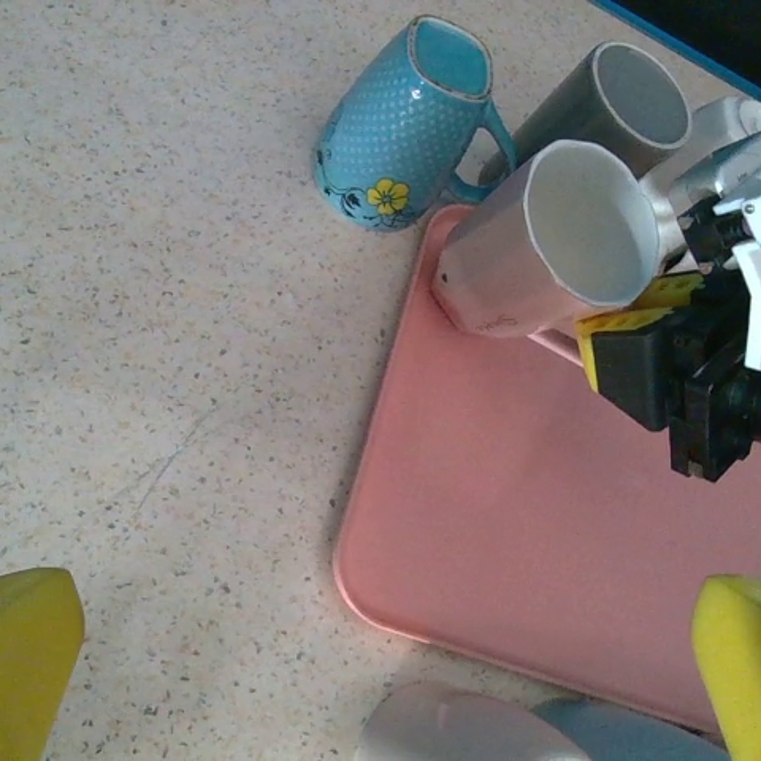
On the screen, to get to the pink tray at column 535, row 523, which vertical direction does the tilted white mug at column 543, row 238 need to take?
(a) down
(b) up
a
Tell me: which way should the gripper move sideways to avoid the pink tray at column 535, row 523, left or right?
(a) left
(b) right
a
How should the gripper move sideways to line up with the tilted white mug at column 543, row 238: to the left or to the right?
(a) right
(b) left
a
